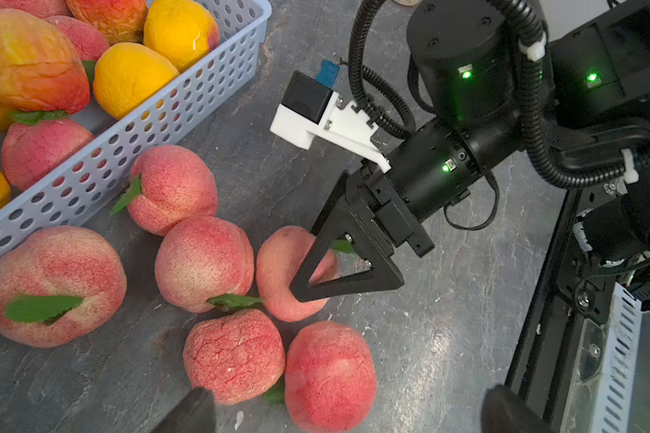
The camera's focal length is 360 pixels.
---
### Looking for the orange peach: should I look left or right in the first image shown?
left

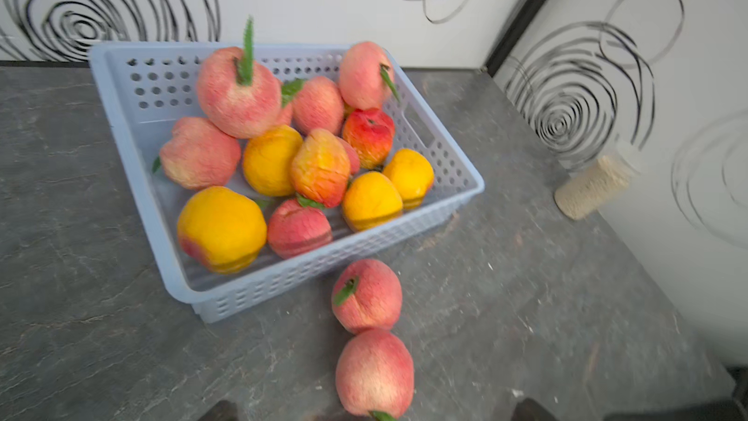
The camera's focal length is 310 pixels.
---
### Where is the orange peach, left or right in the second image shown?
left

